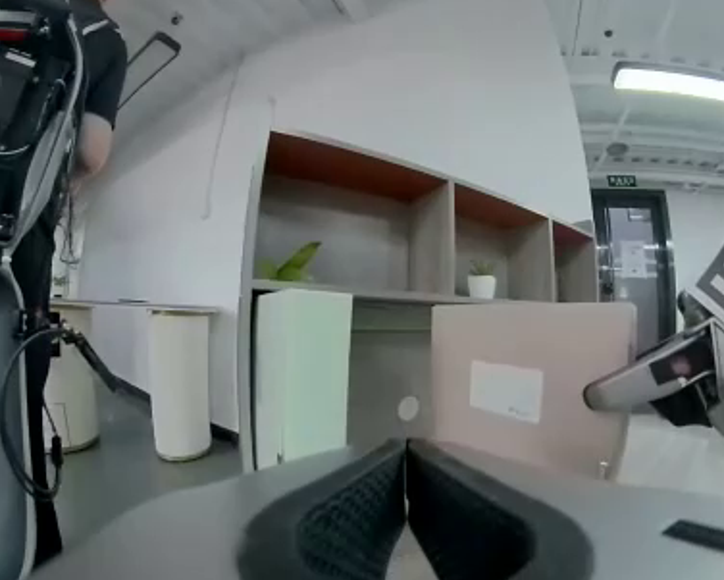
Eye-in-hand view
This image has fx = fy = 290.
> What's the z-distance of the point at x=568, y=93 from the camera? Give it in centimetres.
84.6 cm
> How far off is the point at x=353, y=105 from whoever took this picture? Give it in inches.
50.6 in
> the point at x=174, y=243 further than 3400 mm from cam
no
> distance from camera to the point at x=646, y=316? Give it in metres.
2.507 m
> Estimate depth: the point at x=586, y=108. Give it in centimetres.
183.0 cm
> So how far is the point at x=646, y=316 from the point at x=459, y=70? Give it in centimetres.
352.8 cm
